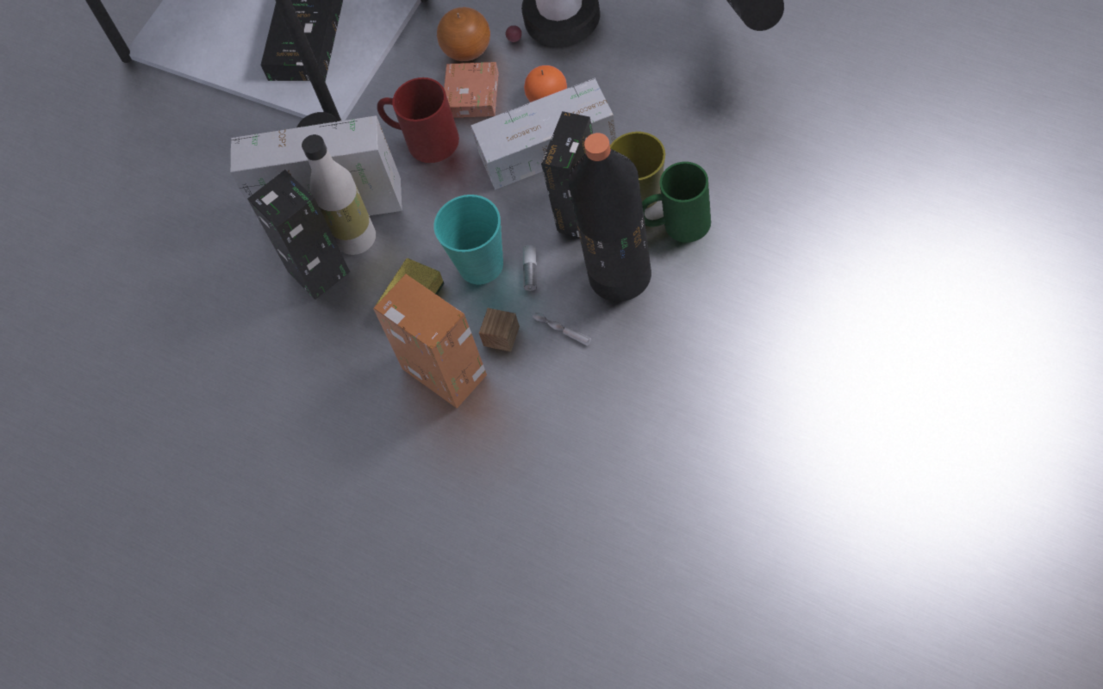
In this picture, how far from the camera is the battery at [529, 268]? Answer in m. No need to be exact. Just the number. 2.1
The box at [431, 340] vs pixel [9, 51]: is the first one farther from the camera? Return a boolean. False
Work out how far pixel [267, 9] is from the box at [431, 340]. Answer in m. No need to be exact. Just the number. 0.8
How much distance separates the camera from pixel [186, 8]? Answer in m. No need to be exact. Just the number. 2.4
